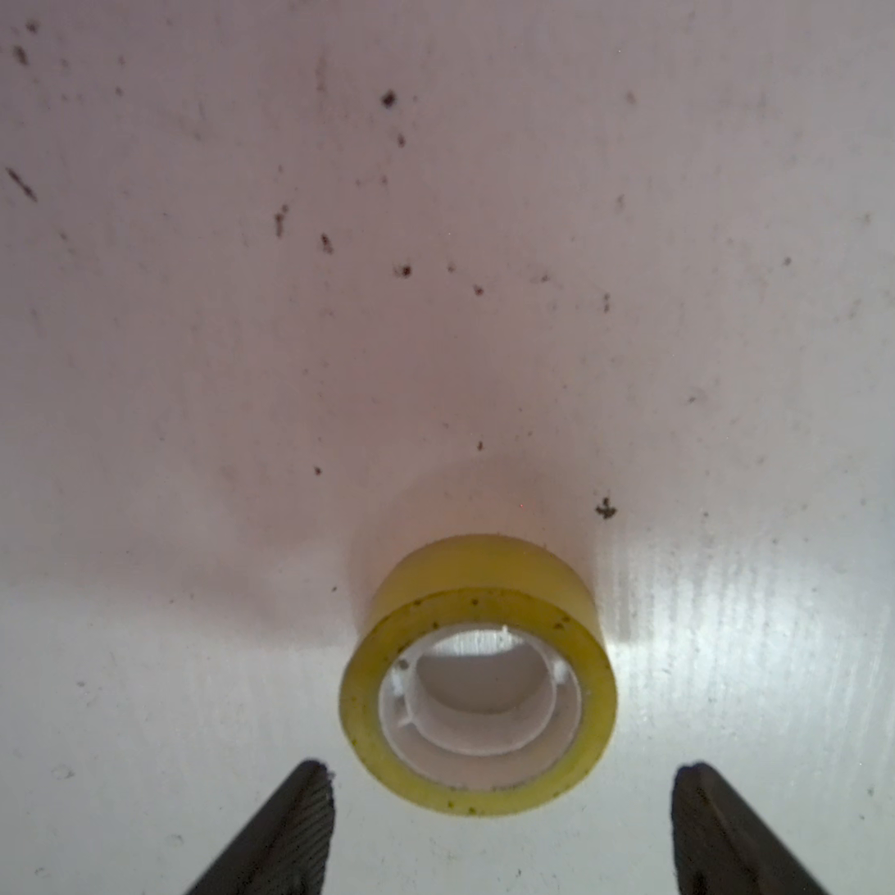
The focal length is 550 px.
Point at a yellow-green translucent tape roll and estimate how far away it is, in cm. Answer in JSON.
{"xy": [477, 694], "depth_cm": 11.8}
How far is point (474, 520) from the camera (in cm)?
10.4
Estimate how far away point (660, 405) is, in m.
0.10
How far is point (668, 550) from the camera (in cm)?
10.6
